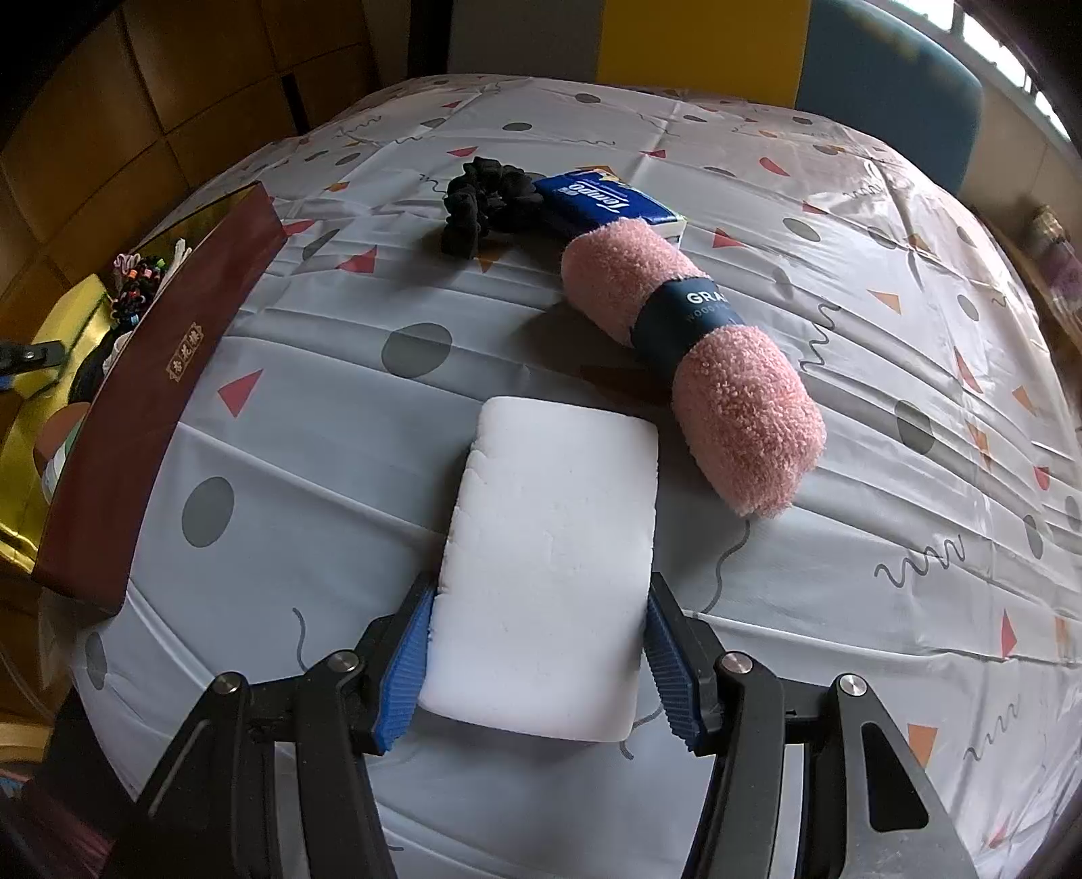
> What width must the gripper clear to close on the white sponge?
55 mm
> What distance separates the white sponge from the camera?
99 mm
